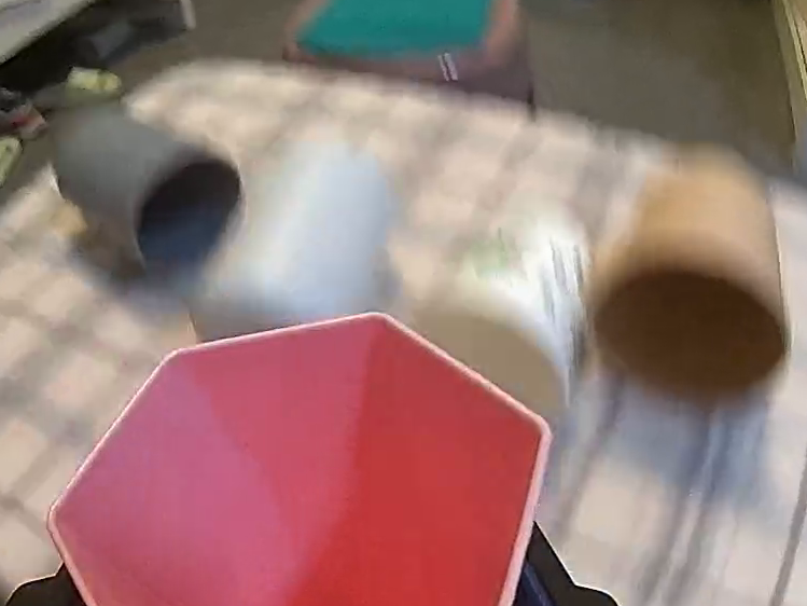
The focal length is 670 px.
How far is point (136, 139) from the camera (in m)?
0.331
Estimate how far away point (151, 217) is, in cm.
36.4
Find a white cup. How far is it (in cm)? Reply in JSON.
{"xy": [307, 249], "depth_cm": 26.4}
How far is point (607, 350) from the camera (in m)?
0.272
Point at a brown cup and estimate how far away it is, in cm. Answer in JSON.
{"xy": [691, 288], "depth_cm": 30.1}
